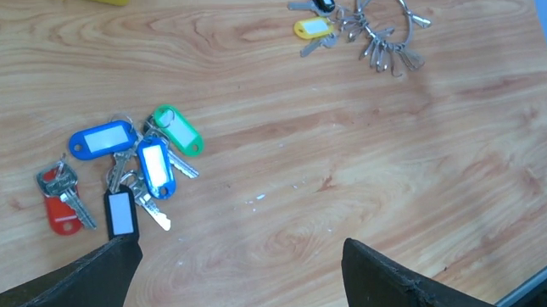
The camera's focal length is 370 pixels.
[request] What left-right shift would put the TCP in line with the black-tagged key at <120, 212>?
[reply] Left 8.4 cm.
[request] How far to the left or right of where the gripper is pointing is the silver key at <143, 198>?
[reply] Left 7.1 cm.
[request] quick check: the yellow-tagged key at <315, 27> left or right of the tool tip
[reply] Right.
[request] Determine if the end effector, advanced 24 cm along its pointing direction, would still be short of the silver key at <143, 198>. Yes or no?
[reply] No.
[request] In gripper-forward terms, how far away is the black-tagged key at <120, 212> from the tips?
[reply] 8.0 cm.
[request] Ignoring left-right and up-down, how far ahead of the fingers along the gripper's axis is the yellow-tagged key at <315, 27>?
[reply] 29.1 cm.
